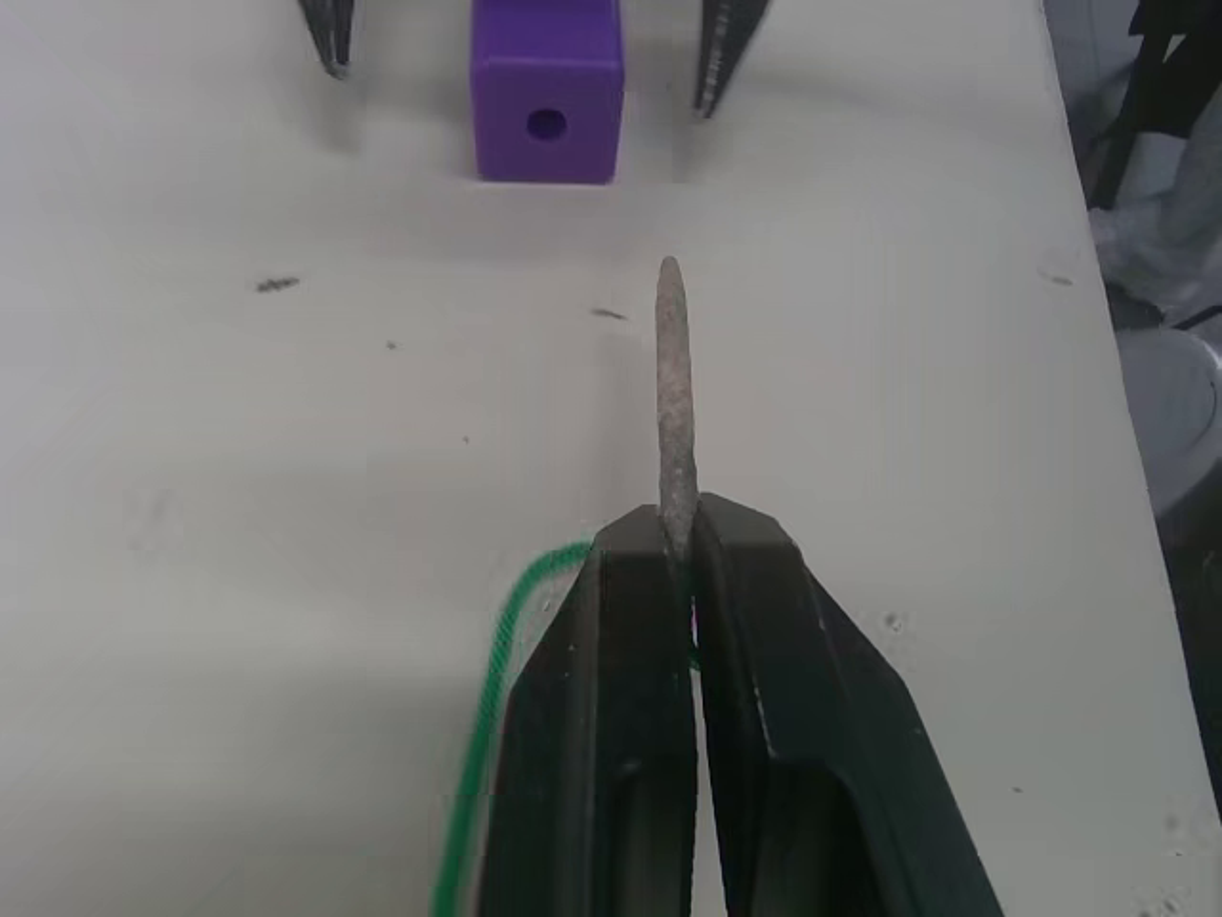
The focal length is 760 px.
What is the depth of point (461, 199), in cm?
15.6
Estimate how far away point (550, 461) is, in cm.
13.1
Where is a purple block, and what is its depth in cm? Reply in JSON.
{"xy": [545, 56], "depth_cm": 13.6}
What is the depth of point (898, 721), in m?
0.063
